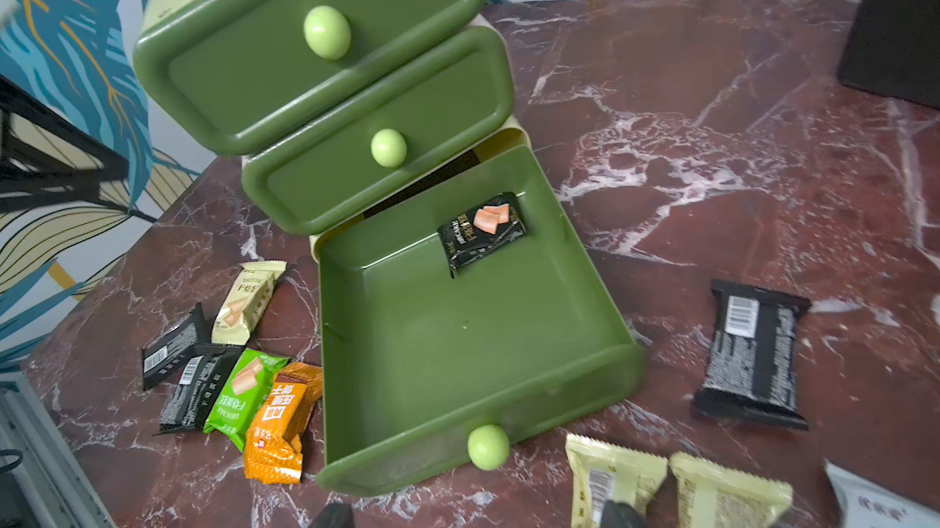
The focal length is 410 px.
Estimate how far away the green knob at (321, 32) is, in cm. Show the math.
Physical size: about 2.4 cm
Edge pixels: (304, 32), (350, 32)
Apparent size = 350 - 304 = 46 px
Distance from the camera = focal length * physical size / apparent size = 410 * 2.4 / 46 = 21.4 cm
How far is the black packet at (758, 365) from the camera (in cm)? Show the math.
Physical size: about 8.0 cm
Edge pixels: (749, 420), (771, 290)
Apparent size = sqrt((771 - 749)^2 + (420 - 290)^2) = 132 px
Distance from the camera = focal length * physical size / apparent size = 410 * 8.0 / 132 = 24.8 cm
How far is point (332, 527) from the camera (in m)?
0.084
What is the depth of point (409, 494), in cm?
27.7
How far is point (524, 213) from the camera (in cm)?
35.7
